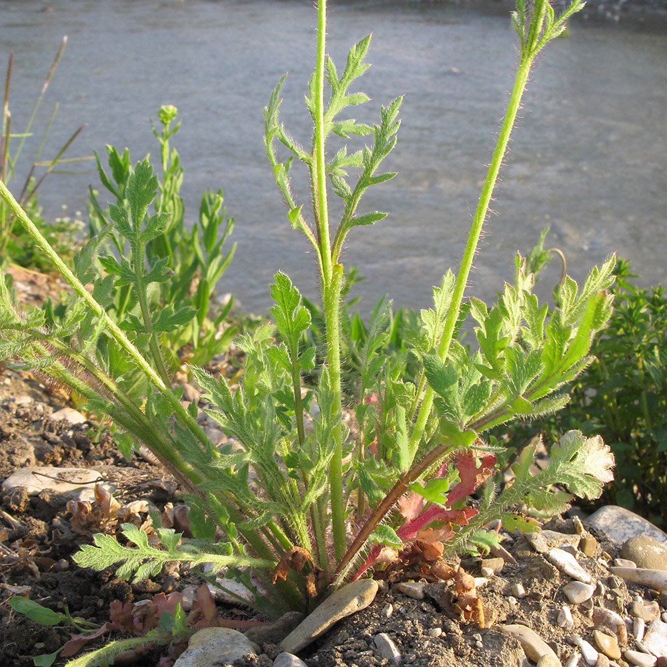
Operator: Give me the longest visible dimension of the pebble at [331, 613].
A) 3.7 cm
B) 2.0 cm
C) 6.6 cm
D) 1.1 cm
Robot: C
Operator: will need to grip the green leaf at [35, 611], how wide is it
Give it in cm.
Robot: 1.1 cm
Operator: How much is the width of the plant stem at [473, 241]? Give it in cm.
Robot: 0.4 cm
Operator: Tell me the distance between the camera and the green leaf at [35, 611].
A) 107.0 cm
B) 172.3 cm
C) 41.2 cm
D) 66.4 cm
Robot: D
